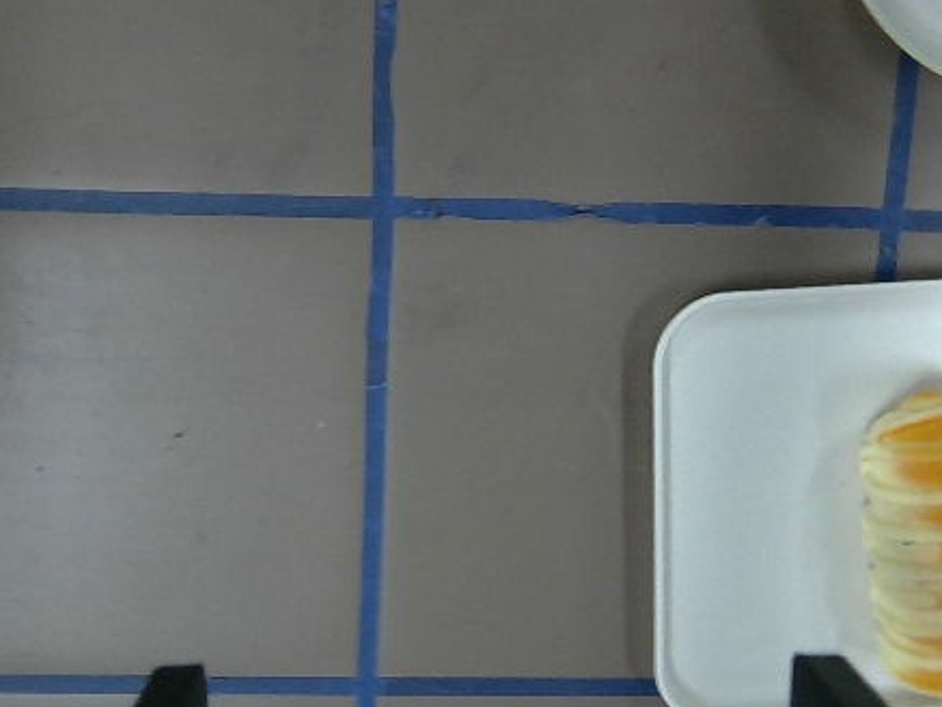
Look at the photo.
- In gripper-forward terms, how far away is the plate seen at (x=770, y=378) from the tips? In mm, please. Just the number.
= 320
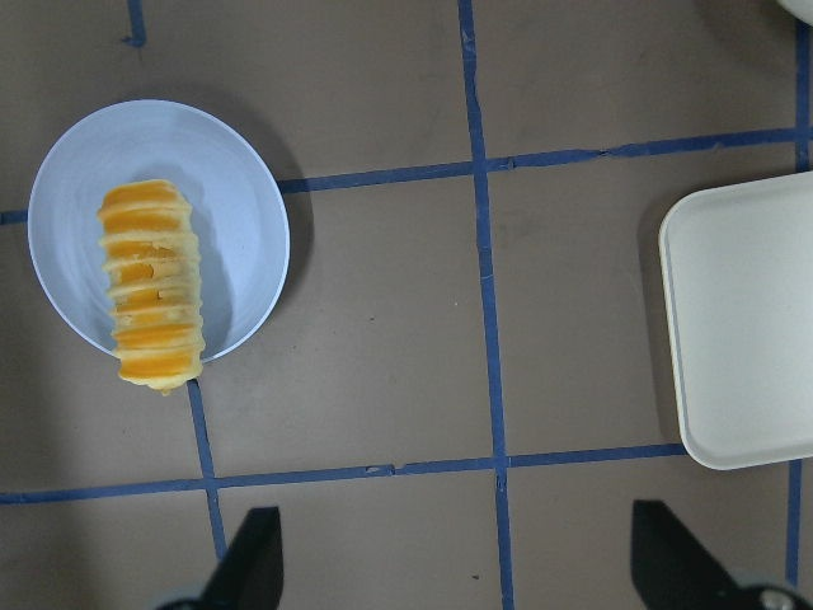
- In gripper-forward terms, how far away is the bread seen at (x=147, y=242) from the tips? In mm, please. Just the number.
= 270
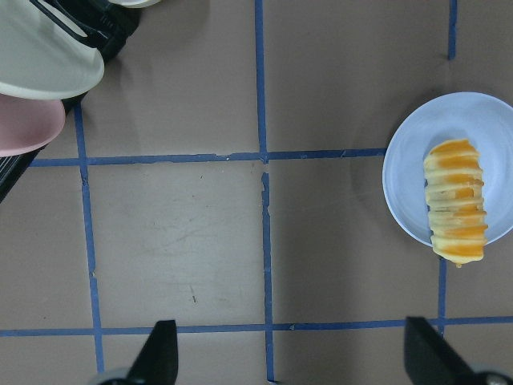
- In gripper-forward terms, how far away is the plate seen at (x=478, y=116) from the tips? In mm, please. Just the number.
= 333
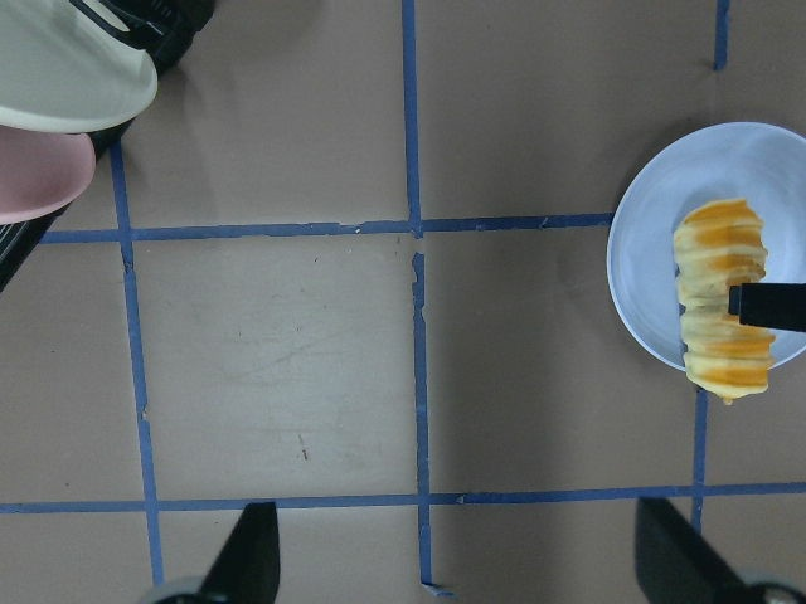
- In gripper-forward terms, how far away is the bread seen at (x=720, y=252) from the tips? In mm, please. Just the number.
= 284
